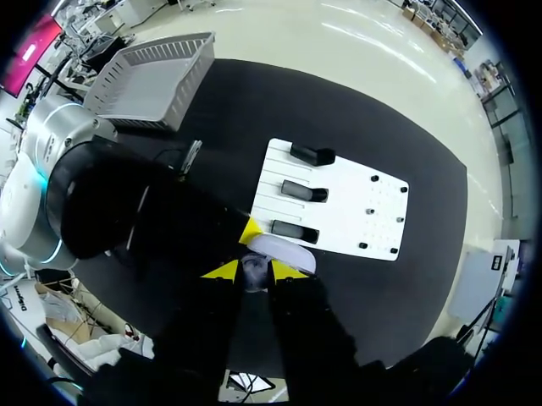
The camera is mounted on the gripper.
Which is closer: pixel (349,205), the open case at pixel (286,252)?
open case at pixel (286,252)
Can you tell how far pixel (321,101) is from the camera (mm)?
302
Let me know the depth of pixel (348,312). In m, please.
0.258
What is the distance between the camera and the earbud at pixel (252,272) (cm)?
11.0
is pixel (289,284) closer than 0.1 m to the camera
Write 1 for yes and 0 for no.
1
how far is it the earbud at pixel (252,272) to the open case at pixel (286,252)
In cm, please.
2.6
